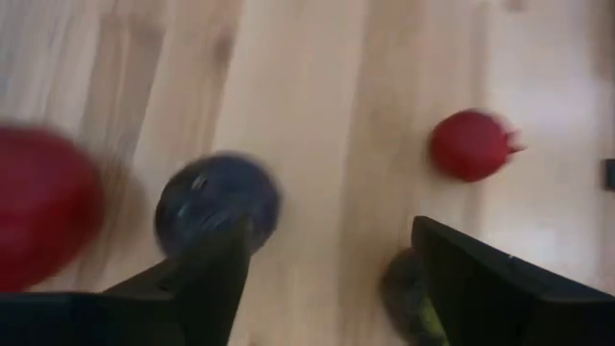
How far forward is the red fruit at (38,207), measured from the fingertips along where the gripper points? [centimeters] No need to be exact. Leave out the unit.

2

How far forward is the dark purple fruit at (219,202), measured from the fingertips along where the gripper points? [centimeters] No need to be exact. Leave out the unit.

3

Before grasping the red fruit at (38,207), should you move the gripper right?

Nope.

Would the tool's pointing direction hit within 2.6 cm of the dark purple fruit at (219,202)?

Nope.

